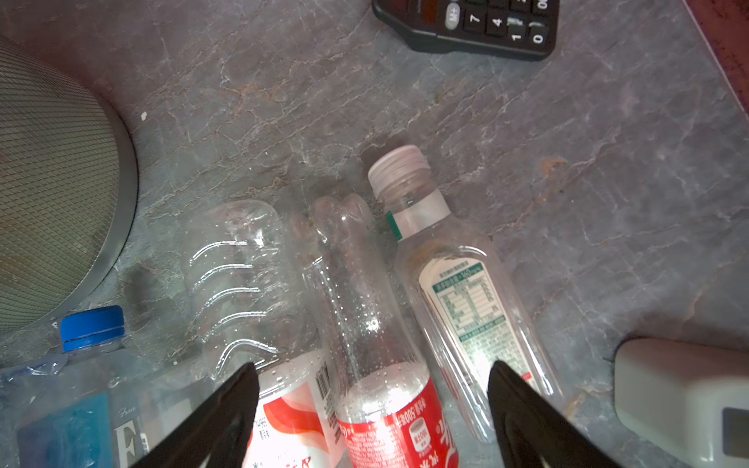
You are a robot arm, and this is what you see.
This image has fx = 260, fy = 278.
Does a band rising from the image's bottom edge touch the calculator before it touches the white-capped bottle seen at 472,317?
No
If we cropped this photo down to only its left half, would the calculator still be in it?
No
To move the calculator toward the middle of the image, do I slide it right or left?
Left
